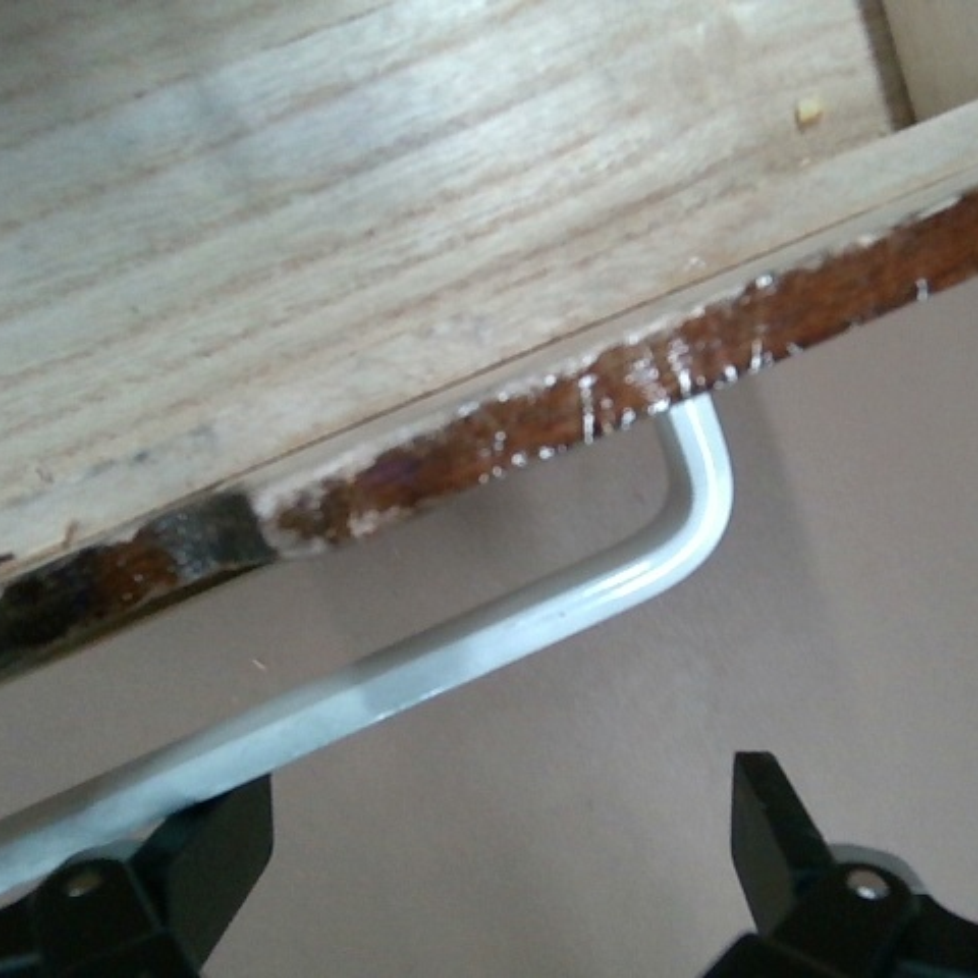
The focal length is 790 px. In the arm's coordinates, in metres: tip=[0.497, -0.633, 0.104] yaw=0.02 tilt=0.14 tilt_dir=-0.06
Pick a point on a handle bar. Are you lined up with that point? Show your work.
Handle bar: at (504, 634)
Where the gripper would land: (473, 647)
Offset right in the picture ≈ 0.000 m
Offset up in the picture ≈ 0.041 m
Picture right, in the arm's axes = (cos(yaw), sin(yaw)) = (cos(0.02), sin(0.02)) = (1.000, 0.020)
Picture up, in the arm's axes = (-sin(yaw), cos(yaw)) = (-0.020, 1.000)
Move = offset right × picture right + offset up × picture up = 0.000 × (1.000, 0.020) + 0.041 × (-0.020, 1.000) = (-0.001, 0.041) m
Target = tip + move = (0.497, -0.633) + (-0.001, 0.041) = (0.496, -0.592) m
Distance to move = √((-0.001)² + 0.041²) = 0.041 m
Lined up (within 0.02 m)? 0.041 ≥ 0.02, so no
